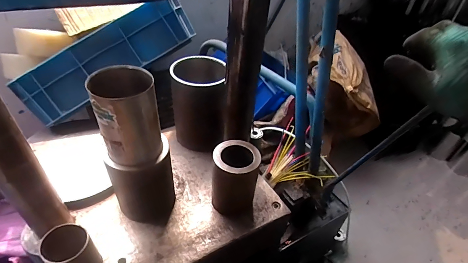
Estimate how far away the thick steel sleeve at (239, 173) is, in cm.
58.6
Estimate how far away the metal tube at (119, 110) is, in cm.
45.5
